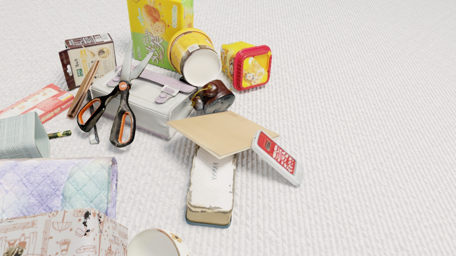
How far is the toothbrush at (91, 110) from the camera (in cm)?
74.2
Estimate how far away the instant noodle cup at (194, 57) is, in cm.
78.1
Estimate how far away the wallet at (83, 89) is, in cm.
72.5
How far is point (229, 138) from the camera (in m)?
0.689
